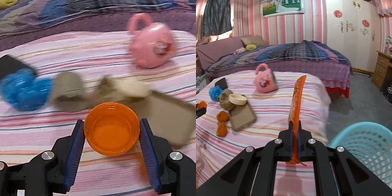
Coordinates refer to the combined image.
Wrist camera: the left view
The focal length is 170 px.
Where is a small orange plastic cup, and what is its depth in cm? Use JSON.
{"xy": [111, 127], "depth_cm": 11.8}
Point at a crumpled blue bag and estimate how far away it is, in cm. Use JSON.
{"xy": [24, 89], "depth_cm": 23.5}
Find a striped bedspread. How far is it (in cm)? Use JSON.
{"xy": [2, 144], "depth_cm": 19.4}
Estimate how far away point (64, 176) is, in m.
0.065
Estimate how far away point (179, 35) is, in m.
0.413
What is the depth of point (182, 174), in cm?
6.0
